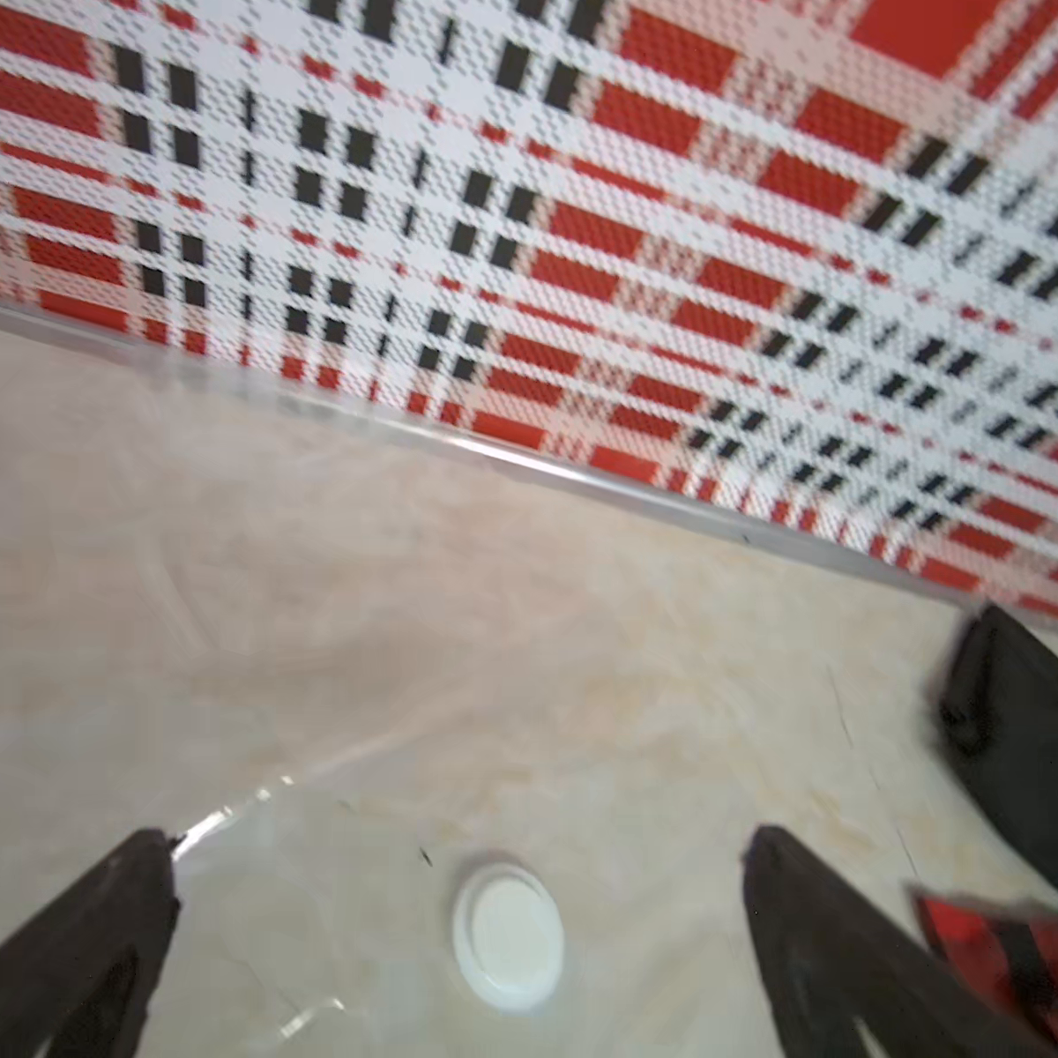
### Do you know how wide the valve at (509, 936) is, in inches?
2 inches

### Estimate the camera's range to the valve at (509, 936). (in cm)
29 centimetres

